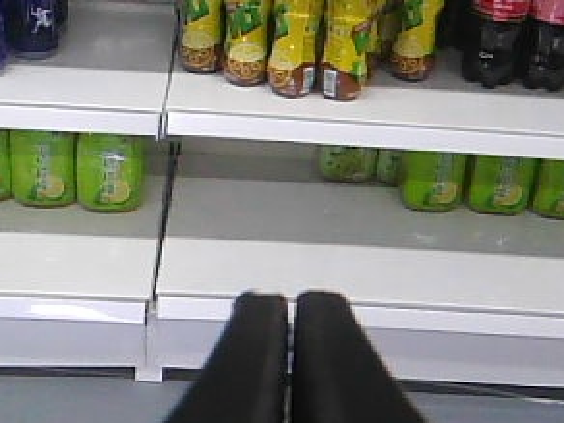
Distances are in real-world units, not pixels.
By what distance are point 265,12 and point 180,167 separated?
0.42 meters

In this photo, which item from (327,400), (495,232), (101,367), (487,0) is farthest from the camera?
(495,232)

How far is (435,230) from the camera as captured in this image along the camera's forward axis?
1494 mm

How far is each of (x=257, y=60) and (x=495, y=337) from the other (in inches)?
20.05

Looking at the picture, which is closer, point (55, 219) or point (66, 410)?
point (66, 410)

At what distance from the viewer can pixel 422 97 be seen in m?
1.31

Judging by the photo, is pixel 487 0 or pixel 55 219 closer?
pixel 487 0

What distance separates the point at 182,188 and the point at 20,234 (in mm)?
267

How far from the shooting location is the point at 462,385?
1.43m

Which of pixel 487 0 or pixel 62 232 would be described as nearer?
pixel 487 0

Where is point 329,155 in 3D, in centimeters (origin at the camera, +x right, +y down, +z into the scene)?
(7.8, -9.3, 157.1)

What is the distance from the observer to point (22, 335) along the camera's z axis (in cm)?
134.7

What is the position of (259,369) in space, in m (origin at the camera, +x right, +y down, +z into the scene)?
(-0.002, 0.016, 0.097)

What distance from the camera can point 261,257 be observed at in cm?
140.1

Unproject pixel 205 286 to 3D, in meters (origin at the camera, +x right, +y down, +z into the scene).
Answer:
(-0.105, 0.103, 1.337)

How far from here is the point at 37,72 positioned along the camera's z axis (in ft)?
4.24

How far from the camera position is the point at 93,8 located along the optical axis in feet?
4.88

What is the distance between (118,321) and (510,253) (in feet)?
1.94

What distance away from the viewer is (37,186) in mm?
1446

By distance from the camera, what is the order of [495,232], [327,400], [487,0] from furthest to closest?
[495,232] → [487,0] → [327,400]

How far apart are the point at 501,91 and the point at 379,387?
1.31 m

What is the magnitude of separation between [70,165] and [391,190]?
20.45 inches

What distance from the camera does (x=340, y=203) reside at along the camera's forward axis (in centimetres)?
153.8
